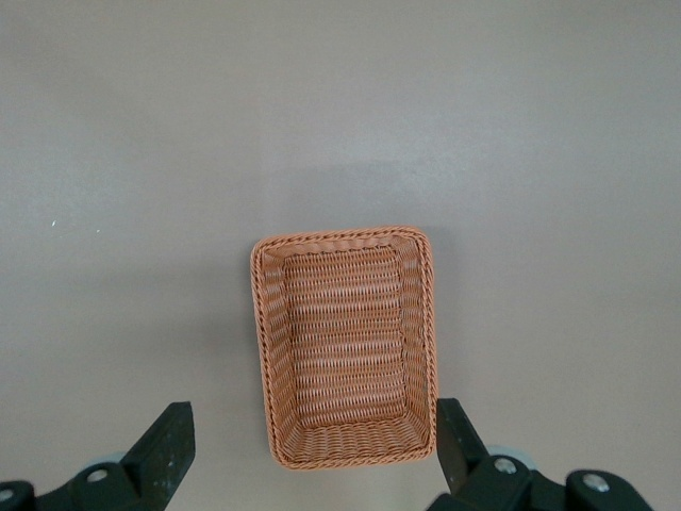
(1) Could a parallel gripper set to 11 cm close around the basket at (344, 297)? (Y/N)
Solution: N.
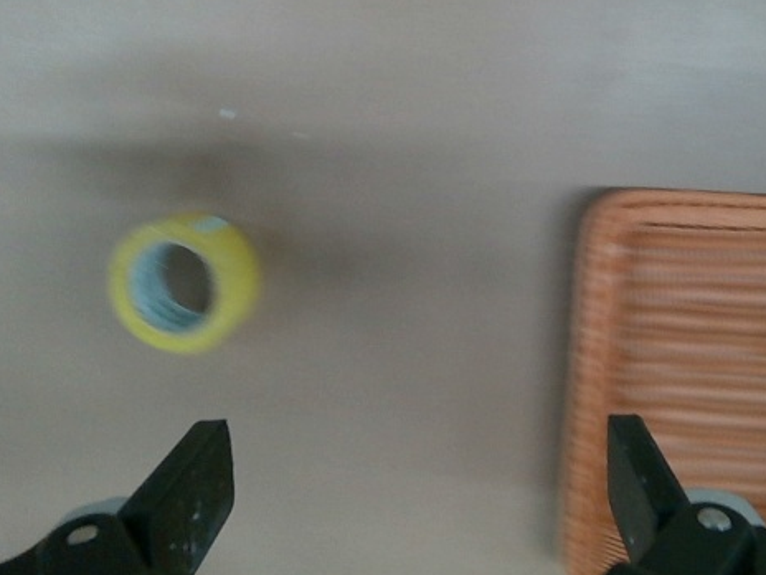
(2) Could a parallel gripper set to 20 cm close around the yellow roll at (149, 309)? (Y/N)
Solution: Y.
